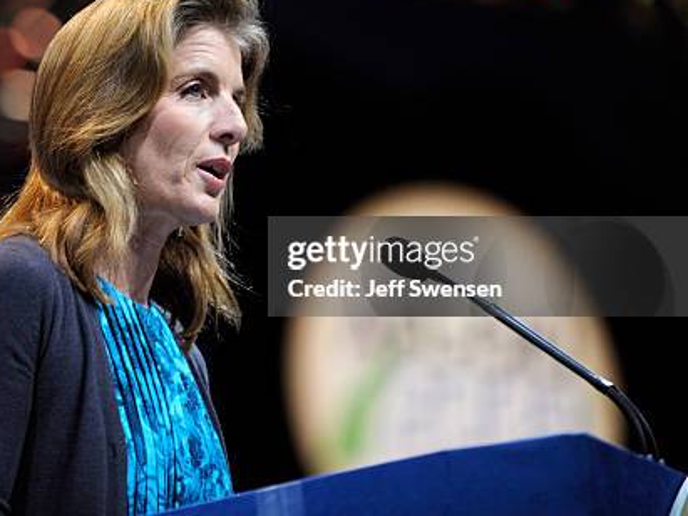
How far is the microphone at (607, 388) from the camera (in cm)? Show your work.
Edges: (385, 241), (655, 437)
Physical size across the view ~ 28.5 cm
Size in pixels = sqrt((655 - 385)**2 + (437 - 241)**2) = 334 px
Focal length ~ 5220 px
Distance = focal length * physical size / size in pixels = 5220 * 28.5 / 334 = 445.4 cm
